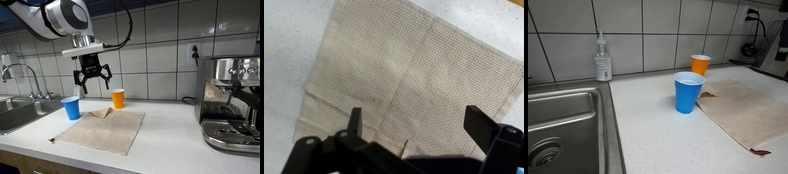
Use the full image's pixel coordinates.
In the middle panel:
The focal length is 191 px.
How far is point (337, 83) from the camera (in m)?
0.357
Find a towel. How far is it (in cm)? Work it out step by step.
Pixel: (402, 71)
Edge pixels: (314, 65), (520, 94)
Size in the image = √((520 - 314)² + (94 - 65)²) = 208 px
Real size ≈ 36.4 cm
Depth = focal length · real size / size in the image = 191 · 36.4 / 208 = 33.4 cm
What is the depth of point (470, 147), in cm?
35.6
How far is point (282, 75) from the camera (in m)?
0.368
